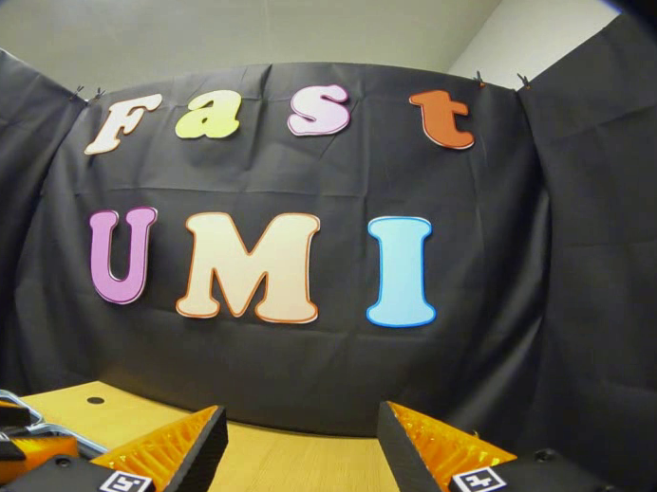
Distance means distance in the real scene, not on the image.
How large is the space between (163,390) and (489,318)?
0.92m

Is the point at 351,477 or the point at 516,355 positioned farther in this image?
the point at 516,355

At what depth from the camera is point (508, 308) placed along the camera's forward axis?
0.72 metres

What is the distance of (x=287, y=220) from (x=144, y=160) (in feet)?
1.82

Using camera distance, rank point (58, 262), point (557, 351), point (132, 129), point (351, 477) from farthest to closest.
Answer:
1. point (132, 129)
2. point (58, 262)
3. point (557, 351)
4. point (351, 477)

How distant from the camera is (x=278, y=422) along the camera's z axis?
25.44 inches

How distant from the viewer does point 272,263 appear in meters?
0.74

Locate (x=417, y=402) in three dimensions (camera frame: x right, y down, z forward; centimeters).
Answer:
(23.7, 44.4, 65.8)

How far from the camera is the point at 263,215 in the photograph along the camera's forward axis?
2.555 feet

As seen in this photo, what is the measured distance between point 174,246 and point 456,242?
0.76m

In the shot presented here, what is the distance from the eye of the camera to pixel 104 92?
1.03 metres

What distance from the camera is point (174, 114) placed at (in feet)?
2.93

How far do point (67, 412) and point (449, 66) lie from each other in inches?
128.11

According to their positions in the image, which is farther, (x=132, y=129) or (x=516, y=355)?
(x=132, y=129)

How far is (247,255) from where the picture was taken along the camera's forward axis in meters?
0.74

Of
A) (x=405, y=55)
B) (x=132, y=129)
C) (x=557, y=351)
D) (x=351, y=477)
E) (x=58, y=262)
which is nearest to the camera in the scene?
(x=351, y=477)

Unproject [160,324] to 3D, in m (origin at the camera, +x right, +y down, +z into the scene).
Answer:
(-0.447, 0.232, 0.699)

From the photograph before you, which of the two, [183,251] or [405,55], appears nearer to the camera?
[183,251]

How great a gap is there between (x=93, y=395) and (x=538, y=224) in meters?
1.47

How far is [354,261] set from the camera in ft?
2.46

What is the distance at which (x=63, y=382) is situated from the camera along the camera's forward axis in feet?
2.15

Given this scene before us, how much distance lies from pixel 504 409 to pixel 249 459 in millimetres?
732

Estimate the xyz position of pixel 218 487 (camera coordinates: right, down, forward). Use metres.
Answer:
(-0.191, 0.496, 0.356)
